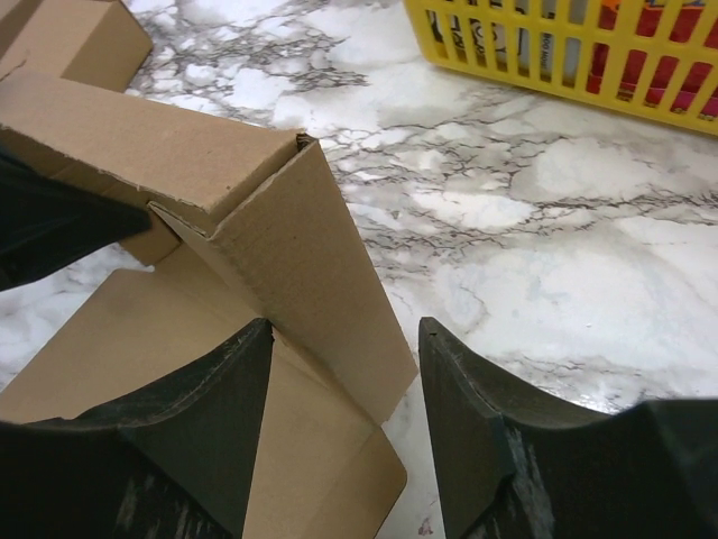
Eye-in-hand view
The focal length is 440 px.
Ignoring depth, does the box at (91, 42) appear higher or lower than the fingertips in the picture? higher
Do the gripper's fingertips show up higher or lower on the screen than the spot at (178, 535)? higher
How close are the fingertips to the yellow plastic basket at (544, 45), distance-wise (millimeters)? approx. 209 mm
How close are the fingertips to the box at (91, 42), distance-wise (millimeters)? approx. 390 mm
